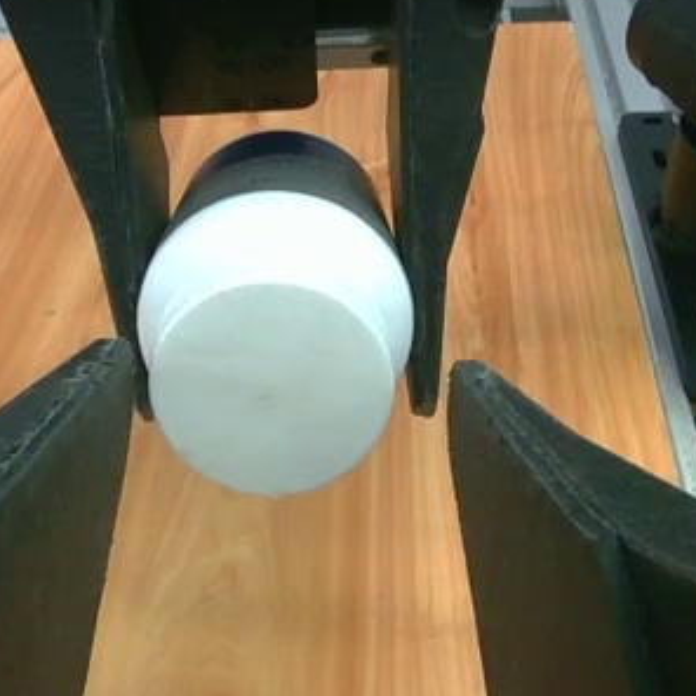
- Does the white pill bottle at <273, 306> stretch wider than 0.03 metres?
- Yes
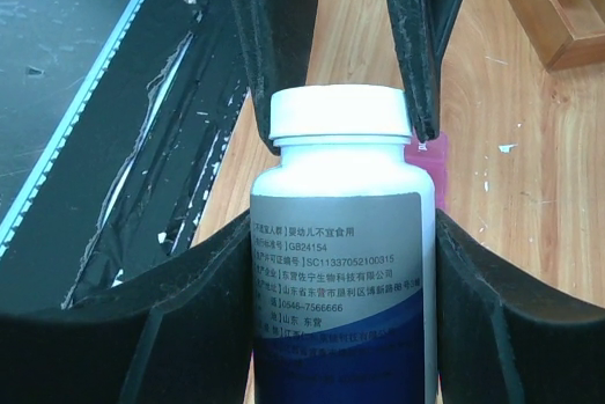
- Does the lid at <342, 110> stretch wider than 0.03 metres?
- No
